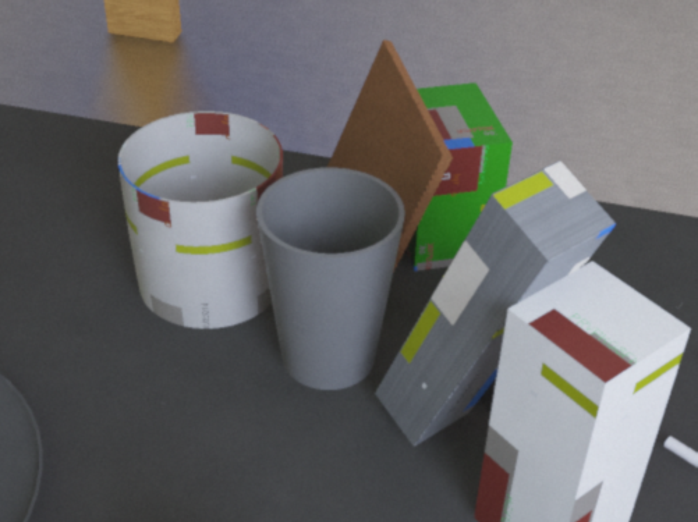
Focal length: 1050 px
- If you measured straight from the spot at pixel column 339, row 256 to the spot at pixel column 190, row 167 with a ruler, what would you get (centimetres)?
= 19.3
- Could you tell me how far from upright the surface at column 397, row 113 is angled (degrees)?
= 21
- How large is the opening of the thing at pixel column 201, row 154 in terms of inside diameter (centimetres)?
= 9.6
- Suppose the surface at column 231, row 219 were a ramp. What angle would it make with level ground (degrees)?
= 90
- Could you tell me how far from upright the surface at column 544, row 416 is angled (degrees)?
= 0
